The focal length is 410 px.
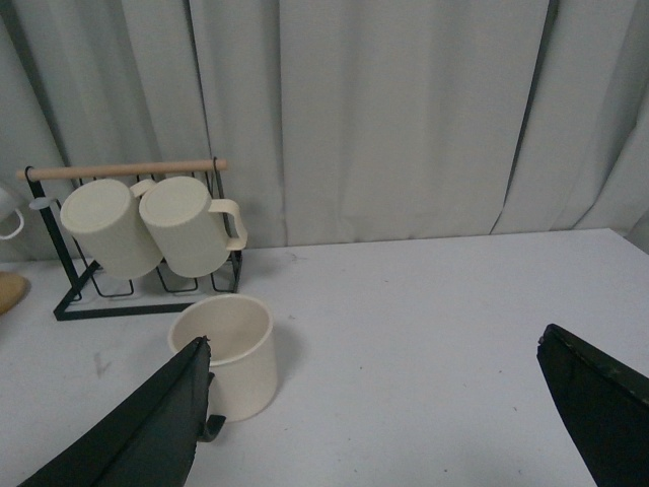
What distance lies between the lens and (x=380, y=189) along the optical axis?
601 millimetres

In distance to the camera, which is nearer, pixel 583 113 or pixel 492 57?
pixel 492 57

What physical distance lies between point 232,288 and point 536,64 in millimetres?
501

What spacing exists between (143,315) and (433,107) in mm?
467

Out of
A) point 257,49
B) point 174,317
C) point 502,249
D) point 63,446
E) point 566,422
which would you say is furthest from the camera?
point 502,249

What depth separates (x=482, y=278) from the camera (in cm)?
57.5

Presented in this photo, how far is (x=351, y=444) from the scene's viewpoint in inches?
14.05

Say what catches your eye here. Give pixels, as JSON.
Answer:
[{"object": "cup", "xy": [228, 355]}]

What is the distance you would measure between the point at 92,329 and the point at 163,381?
49.4 centimetres

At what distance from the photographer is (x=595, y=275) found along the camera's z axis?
0.577m

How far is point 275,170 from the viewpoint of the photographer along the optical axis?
1.864 ft

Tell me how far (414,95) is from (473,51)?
8.6cm

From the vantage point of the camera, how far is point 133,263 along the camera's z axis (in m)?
0.466

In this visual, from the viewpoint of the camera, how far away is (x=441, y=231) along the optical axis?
2.174 ft

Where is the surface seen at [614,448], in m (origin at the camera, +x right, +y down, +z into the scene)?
(0.056, 0.039, 0.077)

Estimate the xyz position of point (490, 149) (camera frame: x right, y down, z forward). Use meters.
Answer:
(0.237, -0.141, 0.576)

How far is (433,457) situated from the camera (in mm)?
346

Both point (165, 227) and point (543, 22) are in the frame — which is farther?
point (543, 22)
